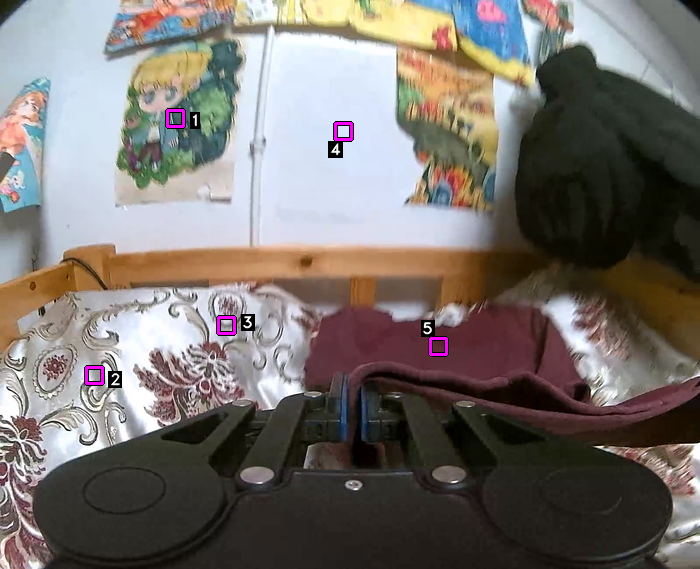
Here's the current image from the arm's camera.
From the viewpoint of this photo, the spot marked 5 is 20.2 inches away.
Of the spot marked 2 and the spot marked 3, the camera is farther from the spot marked 3.
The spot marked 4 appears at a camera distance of 23.3 inches.
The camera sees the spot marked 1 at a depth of 19.6 inches.
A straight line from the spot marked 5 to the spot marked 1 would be 25.5 inches long.
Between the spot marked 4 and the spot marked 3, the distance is 17.0 inches.
